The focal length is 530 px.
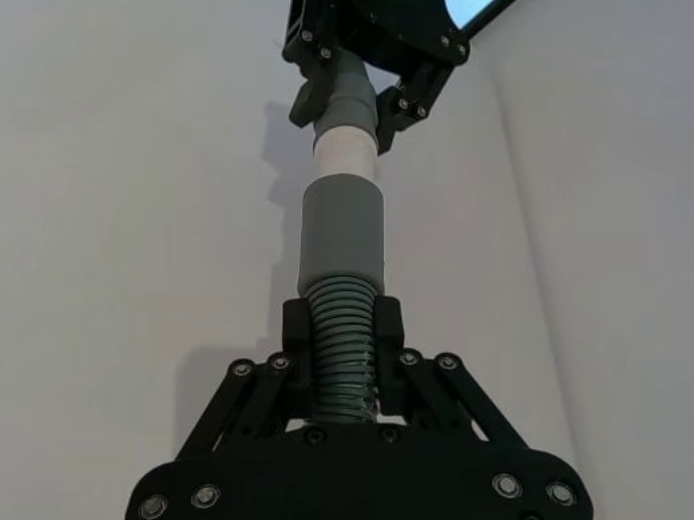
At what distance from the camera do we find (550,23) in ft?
2.342

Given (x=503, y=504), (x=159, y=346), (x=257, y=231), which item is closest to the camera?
(x=503, y=504)

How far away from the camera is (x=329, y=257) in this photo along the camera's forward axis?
0.567 feet

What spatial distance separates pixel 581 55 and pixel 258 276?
56.6 centimetres

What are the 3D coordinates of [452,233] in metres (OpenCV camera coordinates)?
(0.095, -0.024, 0.483)

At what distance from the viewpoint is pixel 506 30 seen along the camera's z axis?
0.788 m

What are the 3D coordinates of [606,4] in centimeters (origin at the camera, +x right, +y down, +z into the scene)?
(31.6, -31.2, 64.5)

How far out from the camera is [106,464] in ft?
0.611

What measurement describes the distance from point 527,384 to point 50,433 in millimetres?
367

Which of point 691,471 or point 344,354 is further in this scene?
point 691,471

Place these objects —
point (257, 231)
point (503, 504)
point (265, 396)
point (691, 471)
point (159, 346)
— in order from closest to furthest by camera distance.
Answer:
point (503, 504) → point (265, 396) → point (159, 346) → point (257, 231) → point (691, 471)

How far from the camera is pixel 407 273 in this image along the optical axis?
0.421m

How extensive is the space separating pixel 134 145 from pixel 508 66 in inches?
24.68

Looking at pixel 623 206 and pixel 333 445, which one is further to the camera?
pixel 623 206

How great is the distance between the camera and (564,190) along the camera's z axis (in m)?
0.584

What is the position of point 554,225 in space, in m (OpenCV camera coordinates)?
(0.224, -0.038, 0.578)

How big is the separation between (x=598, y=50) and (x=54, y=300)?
0.652 meters

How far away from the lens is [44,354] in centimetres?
19.1

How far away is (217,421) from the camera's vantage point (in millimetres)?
135

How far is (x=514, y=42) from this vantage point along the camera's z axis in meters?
0.759

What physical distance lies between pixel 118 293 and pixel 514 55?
0.695 m

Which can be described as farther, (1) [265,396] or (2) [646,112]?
(2) [646,112]

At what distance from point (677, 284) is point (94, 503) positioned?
468mm
